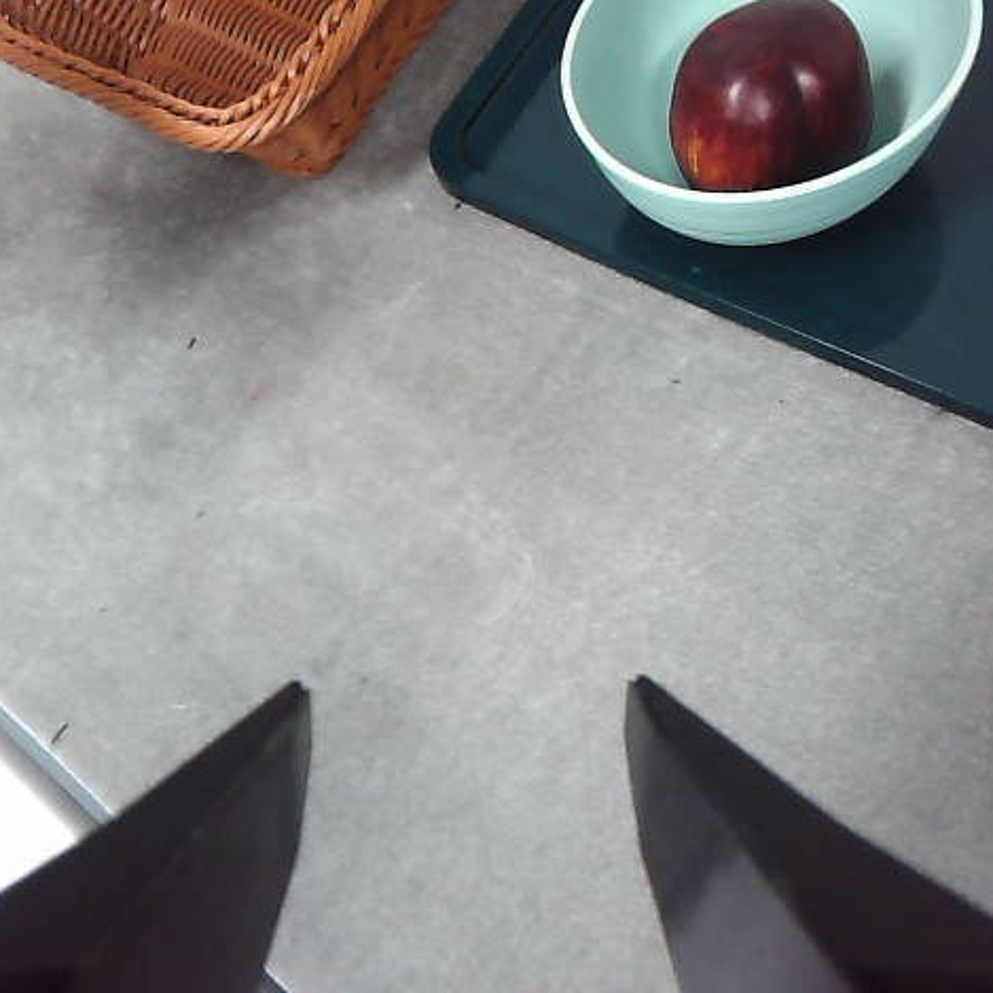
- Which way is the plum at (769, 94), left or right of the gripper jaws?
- right
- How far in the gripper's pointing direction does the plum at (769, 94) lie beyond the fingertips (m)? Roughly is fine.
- ~0.20 metres
